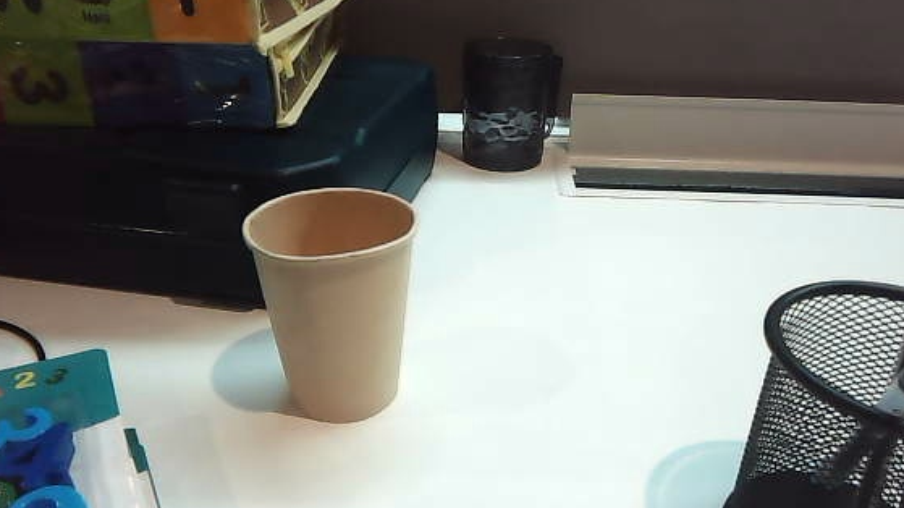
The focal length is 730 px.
### If they were exactly equal in size, which would fill less of the frame: the plain beige cup at (348, 345) or the small dark cup at (513, 73)?
(a) the small dark cup (b) the plain beige cup
(a)

### When a scanner sweeps this picture from top to bottom, does it reach the plain beige cup at (348, 345) later than the small dark cup at (513, 73)?
(a) no (b) yes
(b)

### With depth measured from the camera, does `depth(the plain beige cup at (348, 345)) > depth(the small dark cup at (513, 73))` hold?
(a) no (b) yes
(a)

### In OpenGL-style texture coordinates with v = 0 at the bottom of the image, which has the greater v, the small dark cup at (513, 73) or the plain beige cup at (348, 345)?
(a) the plain beige cup (b) the small dark cup
(b)

### With the photo rotated by one half turn, is the plain beige cup at (348, 345) to the right or left of the small dark cup at (513, 73)?
(a) left (b) right
(b)

### Measuring horizontal pixel position from the image's left edge, is the small dark cup at (513, 73) nearer to that edge than the plain beige cup at (348, 345)?
(a) yes (b) no
(b)

